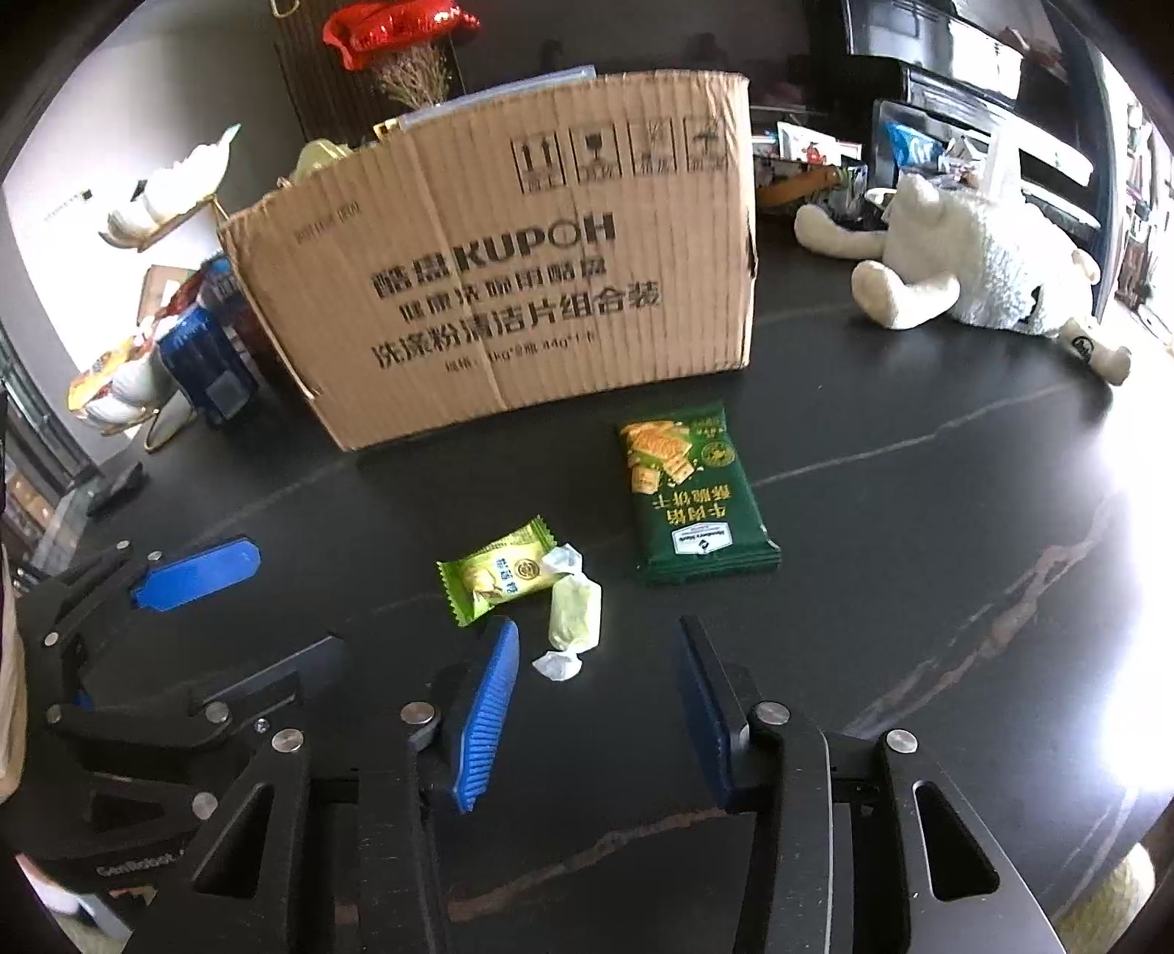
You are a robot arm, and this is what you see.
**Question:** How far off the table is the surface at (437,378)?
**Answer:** approximately 36 mm

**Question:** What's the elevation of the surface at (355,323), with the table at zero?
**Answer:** approximately 79 mm

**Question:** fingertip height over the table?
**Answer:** approximately 27 mm

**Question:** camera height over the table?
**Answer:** approximately 152 mm

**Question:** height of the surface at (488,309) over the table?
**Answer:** approximately 65 mm

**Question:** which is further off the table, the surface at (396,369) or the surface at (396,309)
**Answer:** the surface at (396,309)

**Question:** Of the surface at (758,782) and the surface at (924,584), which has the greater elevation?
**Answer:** the surface at (758,782)

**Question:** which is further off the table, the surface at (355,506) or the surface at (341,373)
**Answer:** the surface at (341,373)

